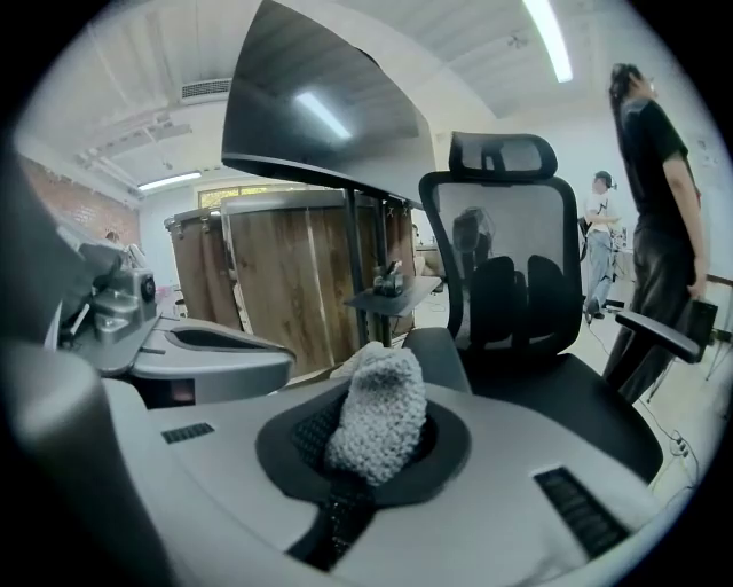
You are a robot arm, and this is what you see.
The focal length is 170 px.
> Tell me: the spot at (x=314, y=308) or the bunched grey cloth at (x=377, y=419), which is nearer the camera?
Should be the bunched grey cloth at (x=377, y=419).
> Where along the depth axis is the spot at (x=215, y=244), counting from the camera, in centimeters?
I'd say 59.2 centimeters.
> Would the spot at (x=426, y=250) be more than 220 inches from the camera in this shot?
no
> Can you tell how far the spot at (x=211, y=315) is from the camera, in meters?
It's 0.637 meters away.
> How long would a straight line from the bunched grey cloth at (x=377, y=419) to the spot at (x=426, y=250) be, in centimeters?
roughly 288.7 centimeters
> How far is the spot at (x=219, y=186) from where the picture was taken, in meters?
Roughly 2.044 meters.
